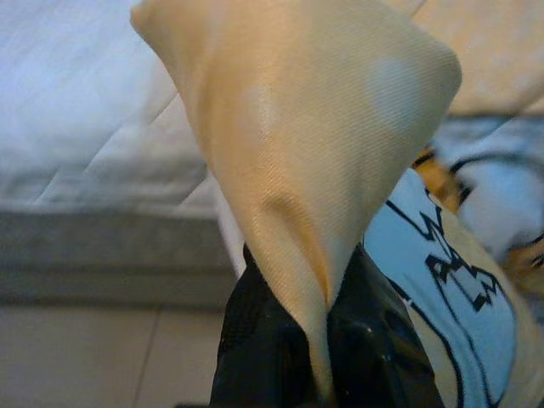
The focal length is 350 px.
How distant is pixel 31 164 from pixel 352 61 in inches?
19.33

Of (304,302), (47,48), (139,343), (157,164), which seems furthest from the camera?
(139,343)

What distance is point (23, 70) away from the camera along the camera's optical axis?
45.4cm

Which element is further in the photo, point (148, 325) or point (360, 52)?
point (148, 325)

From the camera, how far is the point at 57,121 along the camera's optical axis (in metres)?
0.411

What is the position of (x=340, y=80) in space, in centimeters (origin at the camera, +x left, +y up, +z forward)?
(-1.2, 2.2, 6.2)

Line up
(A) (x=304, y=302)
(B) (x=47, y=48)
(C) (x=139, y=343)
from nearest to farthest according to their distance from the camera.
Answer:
(A) (x=304, y=302), (B) (x=47, y=48), (C) (x=139, y=343)

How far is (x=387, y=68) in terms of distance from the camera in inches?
2.47

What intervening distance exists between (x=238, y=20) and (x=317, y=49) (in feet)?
0.070

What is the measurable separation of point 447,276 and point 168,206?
1.137ft

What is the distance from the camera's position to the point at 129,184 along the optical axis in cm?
41.9

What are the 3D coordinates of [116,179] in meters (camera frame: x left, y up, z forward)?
(0.193, 0.028, 0.417)

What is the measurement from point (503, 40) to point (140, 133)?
362 mm

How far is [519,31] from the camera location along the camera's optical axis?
0.286 meters

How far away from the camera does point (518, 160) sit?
29.9 cm

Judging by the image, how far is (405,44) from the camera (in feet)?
0.214

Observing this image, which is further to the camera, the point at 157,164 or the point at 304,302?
the point at 157,164

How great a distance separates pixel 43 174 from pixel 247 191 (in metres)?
0.472

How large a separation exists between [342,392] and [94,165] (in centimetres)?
42.6

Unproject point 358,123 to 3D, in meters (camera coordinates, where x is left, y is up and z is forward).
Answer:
(-0.015, 0.014, 0.060)

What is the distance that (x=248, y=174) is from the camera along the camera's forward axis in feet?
0.207

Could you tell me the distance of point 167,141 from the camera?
0.380 m

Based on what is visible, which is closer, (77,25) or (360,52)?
(360,52)
